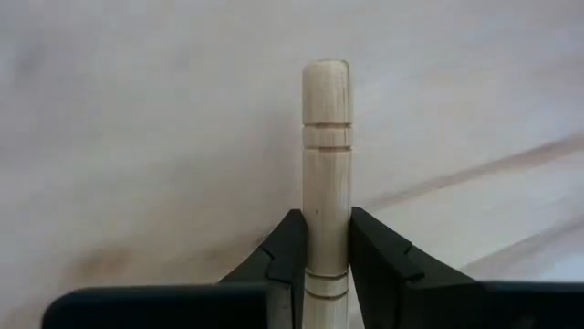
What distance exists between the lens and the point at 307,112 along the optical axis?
0.092 meters

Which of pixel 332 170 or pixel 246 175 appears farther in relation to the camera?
pixel 246 175

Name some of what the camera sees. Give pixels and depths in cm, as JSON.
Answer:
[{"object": "round wooden handle", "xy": [328, 196], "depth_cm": 9.0}, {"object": "pale wooden tool handle", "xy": [328, 129], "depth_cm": 8.9}]

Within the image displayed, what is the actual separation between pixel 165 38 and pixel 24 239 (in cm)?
8.6

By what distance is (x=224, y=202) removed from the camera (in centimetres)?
11.9

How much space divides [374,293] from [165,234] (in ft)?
0.262

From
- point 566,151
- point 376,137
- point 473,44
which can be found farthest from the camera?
point 566,151

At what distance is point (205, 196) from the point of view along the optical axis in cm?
11.7

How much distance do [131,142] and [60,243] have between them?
0.139 ft

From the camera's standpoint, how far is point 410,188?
14.7cm

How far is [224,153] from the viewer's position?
12.0 cm

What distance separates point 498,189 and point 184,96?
0.171 m

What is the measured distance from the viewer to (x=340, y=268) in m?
0.091

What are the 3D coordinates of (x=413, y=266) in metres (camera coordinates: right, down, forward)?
(0.026, 0.021, 0.064)

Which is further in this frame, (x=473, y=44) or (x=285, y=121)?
(x=473, y=44)

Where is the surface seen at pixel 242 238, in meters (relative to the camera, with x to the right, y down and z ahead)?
(-0.021, 0.029, 0.121)

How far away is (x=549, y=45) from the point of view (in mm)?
181

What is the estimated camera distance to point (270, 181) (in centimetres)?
12.5
